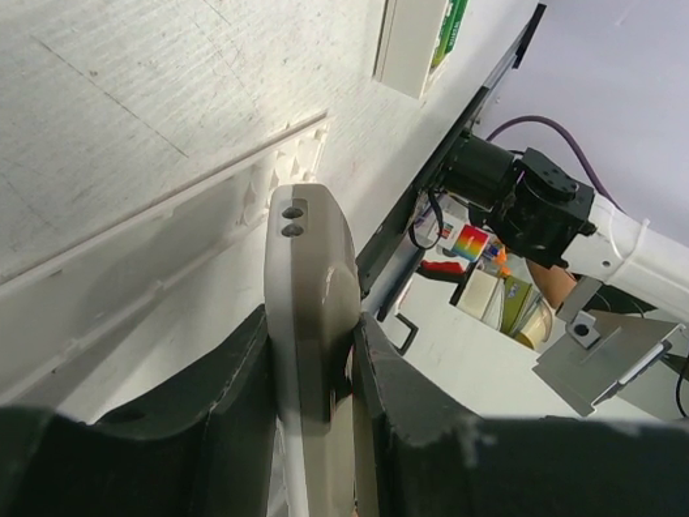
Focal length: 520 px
what depth is the spot at pixel column 492, row 46 at
Reply in plain English.
Roughly 48.1 cm from the viewpoint.
From this vantage point, how far off is the spot at pixel column 161, row 214? Reply in plain English.
Looks like 11.4 cm.
Which would the camera see as farther away: the spot at pixel column 552, row 406 or the spot at pixel column 168, row 169? Reply in plain English.
I'd go with the spot at pixel column 552, row 406.
Compare the spot at pixel column 202, row 359 with the spot at pixel column 376, row 265: which one is closer to the camera? Reply in plain English.
The spot at pixel column 202, row 359, it seems.
Need depth of the spot at pixel column 183, row 148 from the camera. Reply in plain English.
It's 11.4 cm away.
Kindly provide the distance between the spot at pixel column 552, row 406 and the spot at pixel column 168, row 169. Reply in plain English.
Around 301.1 cm.
What's the spatial distance between the spot at pixel column 376, row 265 and the spot at pixel column 492, row 46? Reply in plain English.
Roughly 23.2 cm.
